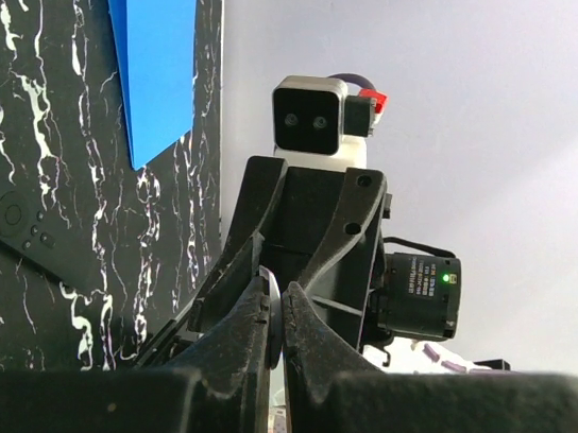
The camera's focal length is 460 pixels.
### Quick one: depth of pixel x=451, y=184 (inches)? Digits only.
29.5

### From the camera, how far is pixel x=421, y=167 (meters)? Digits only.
0.752

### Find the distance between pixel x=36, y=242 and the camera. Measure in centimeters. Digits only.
34.0

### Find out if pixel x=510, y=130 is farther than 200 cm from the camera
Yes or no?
No.

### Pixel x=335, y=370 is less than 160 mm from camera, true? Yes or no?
Yes.

